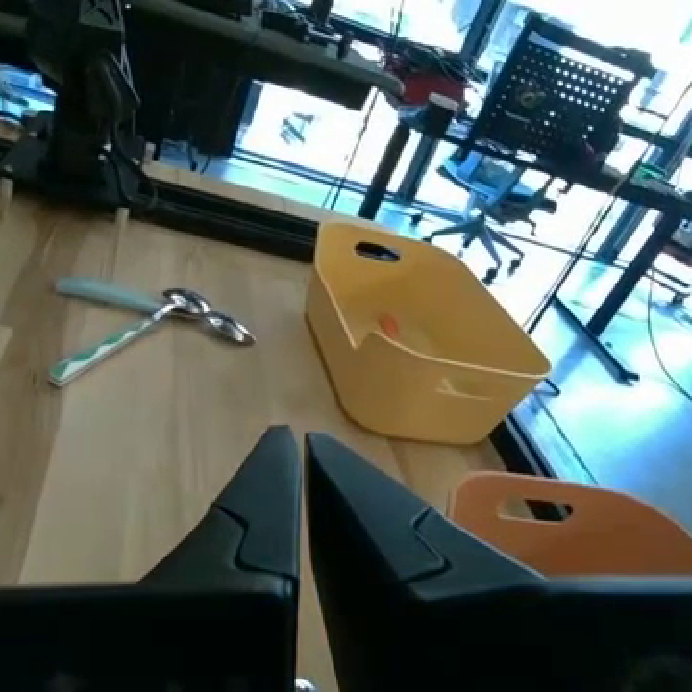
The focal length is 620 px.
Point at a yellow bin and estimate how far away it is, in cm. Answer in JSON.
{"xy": [433, 362], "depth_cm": 39.6}
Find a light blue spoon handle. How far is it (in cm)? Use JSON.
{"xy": [79, 287], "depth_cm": 47.5}
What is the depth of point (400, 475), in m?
0.42
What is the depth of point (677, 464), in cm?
236.2
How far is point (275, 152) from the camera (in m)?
3.55
